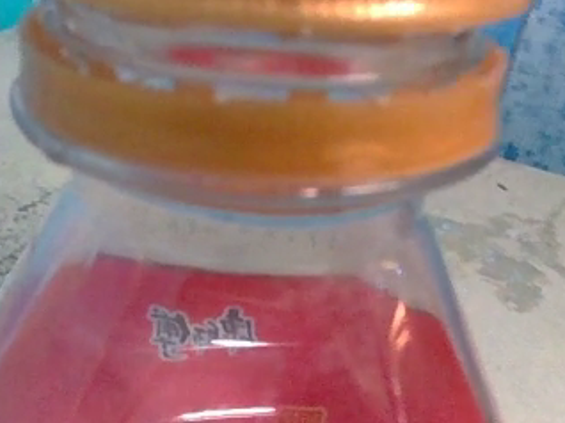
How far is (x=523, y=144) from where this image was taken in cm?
65.8

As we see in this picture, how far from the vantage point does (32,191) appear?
43.5 cm

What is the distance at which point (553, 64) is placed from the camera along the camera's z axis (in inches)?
24.48

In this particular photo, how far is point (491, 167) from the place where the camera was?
0.584 metres

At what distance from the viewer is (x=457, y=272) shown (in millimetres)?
431

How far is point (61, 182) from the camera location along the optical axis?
0.450 meters

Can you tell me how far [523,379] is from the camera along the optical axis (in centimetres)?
35.1

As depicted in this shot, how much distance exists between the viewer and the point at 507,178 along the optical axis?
0.570 metres

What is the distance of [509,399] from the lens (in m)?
0.336
